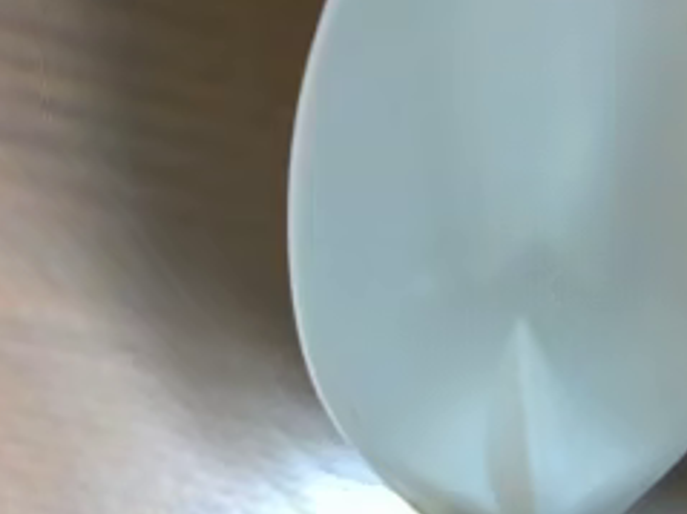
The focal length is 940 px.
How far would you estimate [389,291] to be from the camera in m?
0.08

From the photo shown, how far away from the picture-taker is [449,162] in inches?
3.04

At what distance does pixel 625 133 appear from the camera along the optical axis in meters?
0.07

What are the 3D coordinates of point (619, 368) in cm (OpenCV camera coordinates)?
(2.4, 1.0, 7.9)

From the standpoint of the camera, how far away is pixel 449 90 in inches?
3.00

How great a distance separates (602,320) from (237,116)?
40 millimetres

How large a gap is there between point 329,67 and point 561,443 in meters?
0.04

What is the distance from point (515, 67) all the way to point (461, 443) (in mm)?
33

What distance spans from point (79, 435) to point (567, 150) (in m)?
0.07

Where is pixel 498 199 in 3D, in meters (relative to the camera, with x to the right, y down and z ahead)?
(0.013, -0.005, 0.077)

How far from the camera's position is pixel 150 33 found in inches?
3.62

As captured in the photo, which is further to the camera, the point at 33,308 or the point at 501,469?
the point at 33,308

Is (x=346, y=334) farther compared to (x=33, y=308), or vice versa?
(x=33, y=308)

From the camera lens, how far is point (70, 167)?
99mm

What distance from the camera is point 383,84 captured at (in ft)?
0.26

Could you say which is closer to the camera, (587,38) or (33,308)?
(587,38)

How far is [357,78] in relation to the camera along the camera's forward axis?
78 mm

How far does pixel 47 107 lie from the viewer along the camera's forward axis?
97mm

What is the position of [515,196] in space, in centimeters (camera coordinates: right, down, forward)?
(1.5, -0.5, 7.7)

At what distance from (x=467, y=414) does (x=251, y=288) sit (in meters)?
0.03

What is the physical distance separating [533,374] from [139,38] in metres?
0.05
